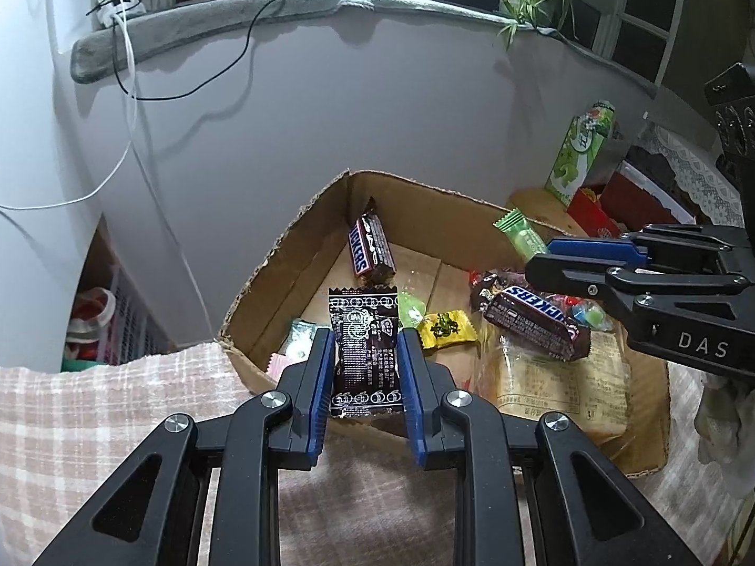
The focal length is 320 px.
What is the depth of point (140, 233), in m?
0.530
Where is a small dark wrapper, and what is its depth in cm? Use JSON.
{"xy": [365, 314], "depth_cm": 12.7}
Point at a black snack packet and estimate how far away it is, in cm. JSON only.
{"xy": [373, 264], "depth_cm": 21.2}
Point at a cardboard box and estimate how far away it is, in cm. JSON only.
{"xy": [440, 234], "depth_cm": 25.2}
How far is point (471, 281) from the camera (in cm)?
25.2
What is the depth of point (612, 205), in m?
0.647
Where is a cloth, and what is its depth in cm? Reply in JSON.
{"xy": [365, 518], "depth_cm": 13.3}
